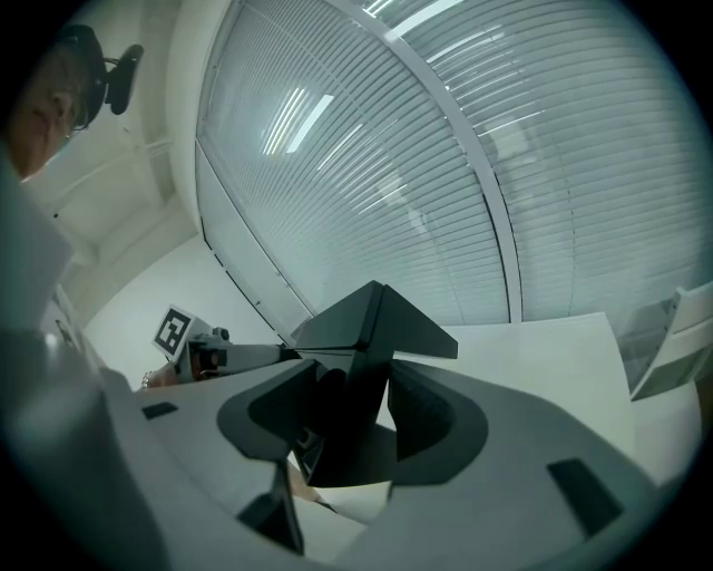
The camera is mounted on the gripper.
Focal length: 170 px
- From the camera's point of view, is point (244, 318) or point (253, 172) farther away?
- Point (244, 318)
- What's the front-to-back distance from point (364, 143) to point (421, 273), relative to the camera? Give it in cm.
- Roughly 15.4 cm
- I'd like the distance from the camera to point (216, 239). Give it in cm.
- Roughly 162.7 cm
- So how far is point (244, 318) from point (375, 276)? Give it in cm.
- Roughly 284.9 cm
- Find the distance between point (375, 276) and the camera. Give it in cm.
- Roughly 62.7 cm
